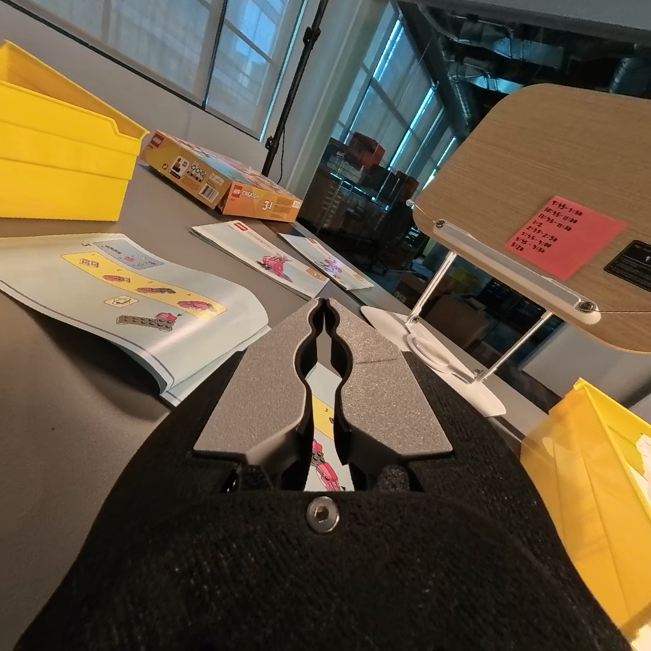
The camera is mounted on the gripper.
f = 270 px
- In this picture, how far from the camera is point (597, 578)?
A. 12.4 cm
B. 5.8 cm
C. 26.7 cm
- A
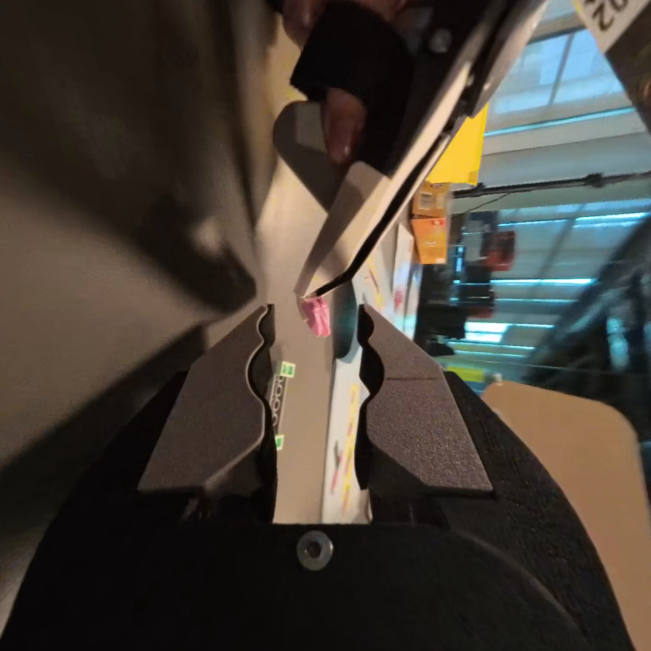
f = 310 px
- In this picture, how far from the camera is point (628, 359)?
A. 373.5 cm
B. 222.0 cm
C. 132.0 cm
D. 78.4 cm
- A
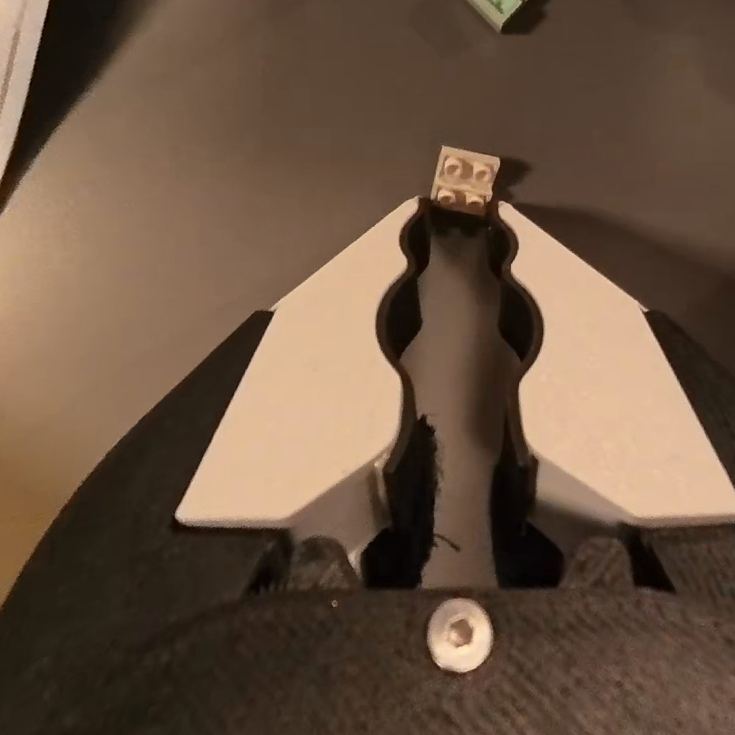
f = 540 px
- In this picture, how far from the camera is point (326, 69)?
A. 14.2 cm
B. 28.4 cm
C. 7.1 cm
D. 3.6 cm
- A
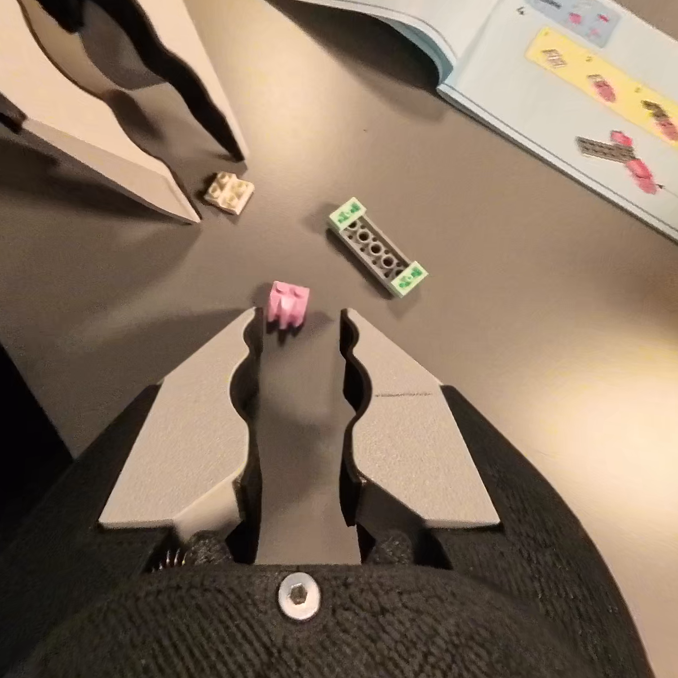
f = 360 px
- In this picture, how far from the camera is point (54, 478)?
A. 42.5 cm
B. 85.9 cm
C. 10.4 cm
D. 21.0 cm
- D
